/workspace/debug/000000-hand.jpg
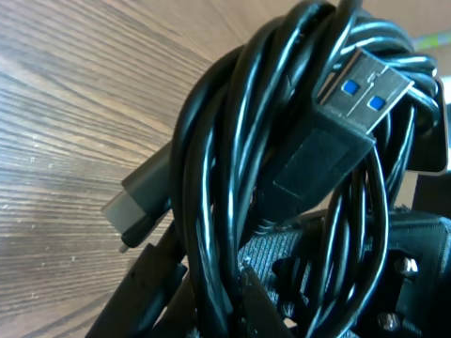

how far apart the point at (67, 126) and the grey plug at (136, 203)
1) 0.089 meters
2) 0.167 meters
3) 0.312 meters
2)
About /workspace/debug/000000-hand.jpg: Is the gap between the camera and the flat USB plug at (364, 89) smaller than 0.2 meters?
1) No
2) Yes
2)
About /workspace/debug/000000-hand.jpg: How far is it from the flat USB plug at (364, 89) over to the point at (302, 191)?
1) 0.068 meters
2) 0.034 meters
2)
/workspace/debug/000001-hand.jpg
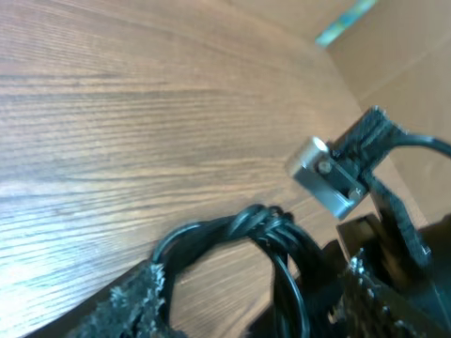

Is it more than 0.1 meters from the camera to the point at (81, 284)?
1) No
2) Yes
2)
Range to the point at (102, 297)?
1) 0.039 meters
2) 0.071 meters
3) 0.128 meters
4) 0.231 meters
2)
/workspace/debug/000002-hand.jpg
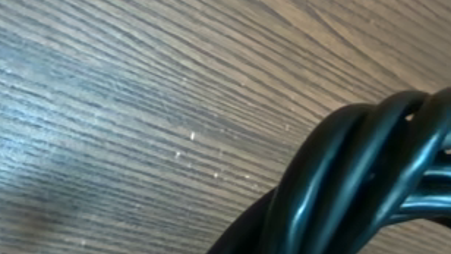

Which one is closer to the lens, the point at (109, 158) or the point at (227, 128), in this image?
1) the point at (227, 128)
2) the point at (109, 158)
2)
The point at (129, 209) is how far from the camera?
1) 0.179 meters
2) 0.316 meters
1)
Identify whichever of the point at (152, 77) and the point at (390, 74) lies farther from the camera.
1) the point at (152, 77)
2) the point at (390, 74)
2)
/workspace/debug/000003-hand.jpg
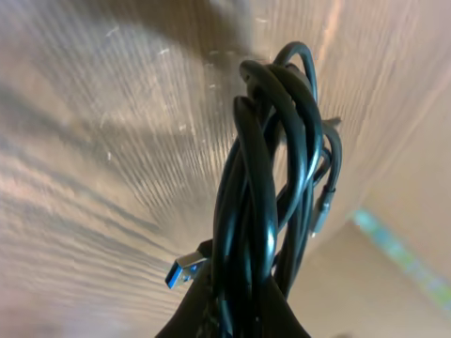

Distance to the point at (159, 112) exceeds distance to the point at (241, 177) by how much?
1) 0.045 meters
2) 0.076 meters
2)
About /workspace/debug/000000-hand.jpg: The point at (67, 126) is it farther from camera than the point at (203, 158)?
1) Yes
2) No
1)
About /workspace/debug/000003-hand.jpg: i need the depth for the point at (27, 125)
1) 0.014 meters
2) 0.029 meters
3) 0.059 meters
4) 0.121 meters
4)
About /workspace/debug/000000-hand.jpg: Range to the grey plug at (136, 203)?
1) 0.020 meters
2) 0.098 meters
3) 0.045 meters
2)
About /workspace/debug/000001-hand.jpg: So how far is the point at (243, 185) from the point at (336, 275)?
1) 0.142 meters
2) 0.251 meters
2)
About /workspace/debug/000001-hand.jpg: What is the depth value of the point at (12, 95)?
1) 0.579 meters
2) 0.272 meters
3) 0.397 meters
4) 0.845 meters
2)
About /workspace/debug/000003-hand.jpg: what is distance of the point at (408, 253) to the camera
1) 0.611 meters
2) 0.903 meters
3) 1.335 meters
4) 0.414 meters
2)
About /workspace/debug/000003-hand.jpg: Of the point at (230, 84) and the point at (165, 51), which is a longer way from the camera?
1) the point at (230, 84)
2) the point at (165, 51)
1)
